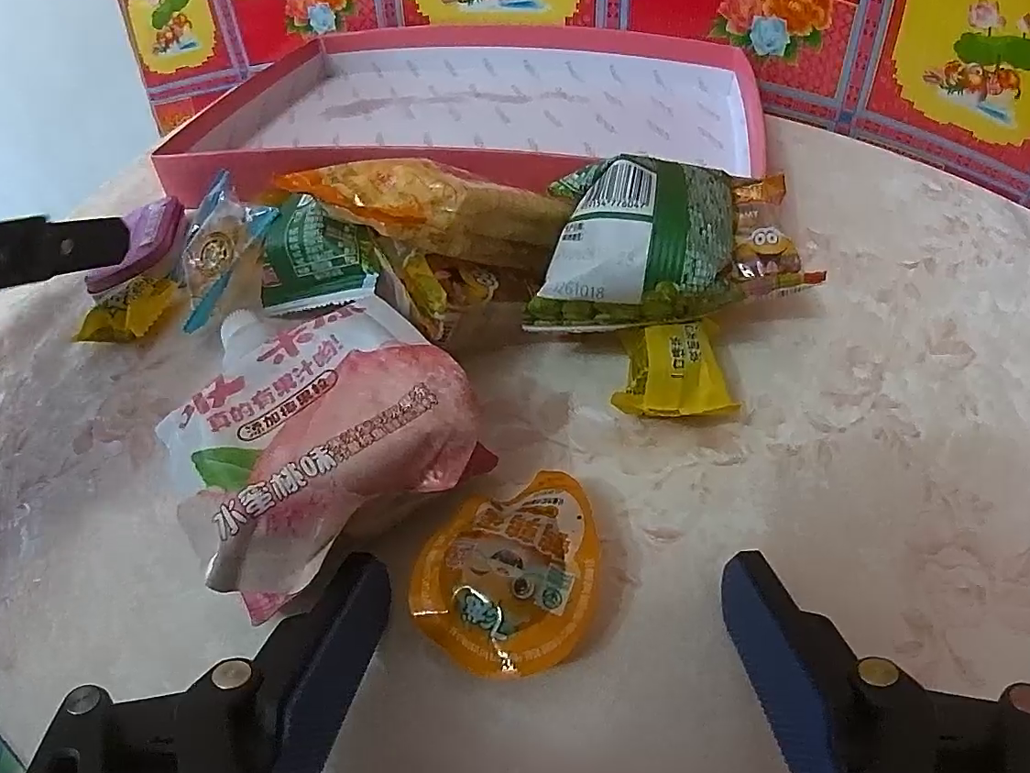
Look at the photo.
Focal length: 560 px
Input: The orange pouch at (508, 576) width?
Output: 3.9 cm
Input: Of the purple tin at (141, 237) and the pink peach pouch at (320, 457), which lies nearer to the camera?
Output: The pink peach pouch
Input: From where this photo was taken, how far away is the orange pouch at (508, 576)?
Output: 10.4 cm
